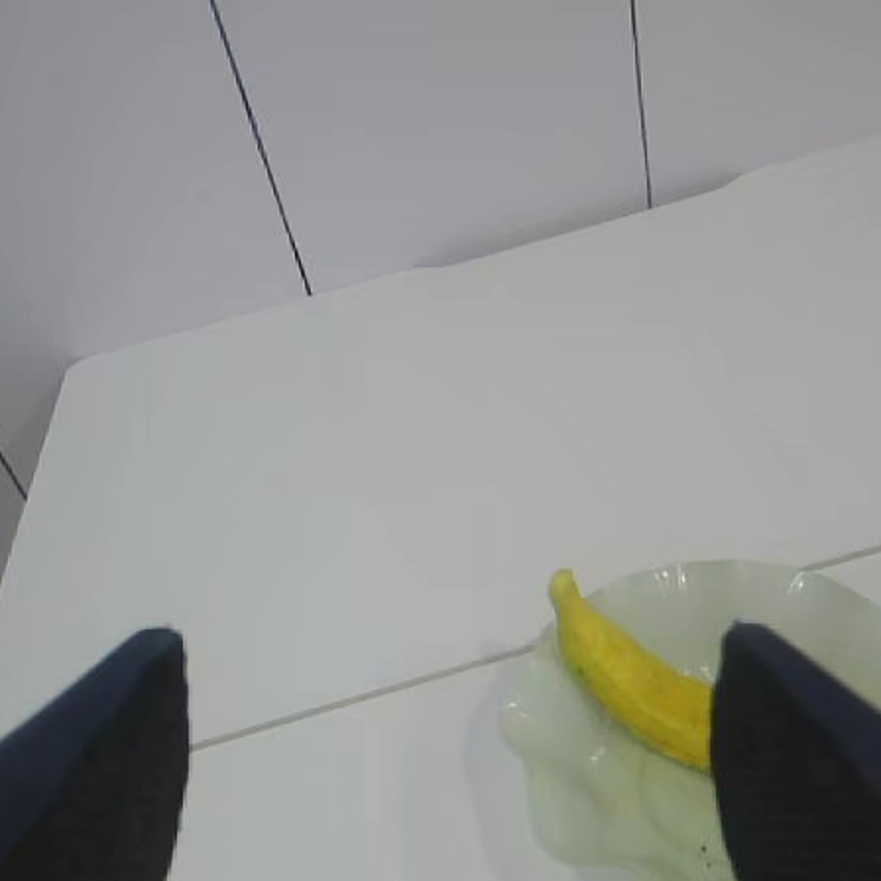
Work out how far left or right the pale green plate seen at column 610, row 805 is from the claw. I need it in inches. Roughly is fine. right by 3in
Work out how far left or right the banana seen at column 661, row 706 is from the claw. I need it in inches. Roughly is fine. right by 5in
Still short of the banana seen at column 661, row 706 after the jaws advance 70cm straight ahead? no
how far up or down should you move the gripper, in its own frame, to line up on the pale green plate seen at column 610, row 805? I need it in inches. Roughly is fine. down by 11in
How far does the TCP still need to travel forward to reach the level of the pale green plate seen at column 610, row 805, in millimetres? 299mm
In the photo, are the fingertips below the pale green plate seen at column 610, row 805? no
